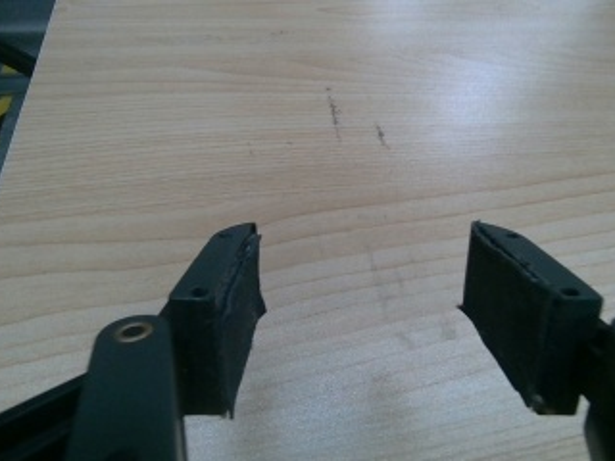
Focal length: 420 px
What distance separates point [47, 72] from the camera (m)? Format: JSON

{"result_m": 0.216}

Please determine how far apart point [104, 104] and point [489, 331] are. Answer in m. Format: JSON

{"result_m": 0.198}

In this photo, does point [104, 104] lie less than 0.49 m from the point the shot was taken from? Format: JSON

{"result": true}

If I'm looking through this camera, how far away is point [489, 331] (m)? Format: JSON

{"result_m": 0.094}

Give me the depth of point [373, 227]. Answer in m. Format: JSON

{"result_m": 0.172}

